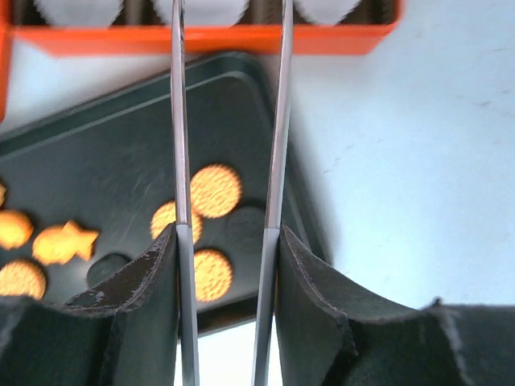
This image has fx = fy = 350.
<question>If the photo were rotated 360 degrees, which side would the round orange cookie at (20,279) end up on, right or left?</question>
<answer>left</answer>
<question>Would pulling the tray at (81,164) to the left bring it closer to the centre of the photo?</question>
<answer>no</answer>
<question>To centre the tray at (81,164) in the next shot, should the wrist yaw left or right?</question>
<answer>left</answer>
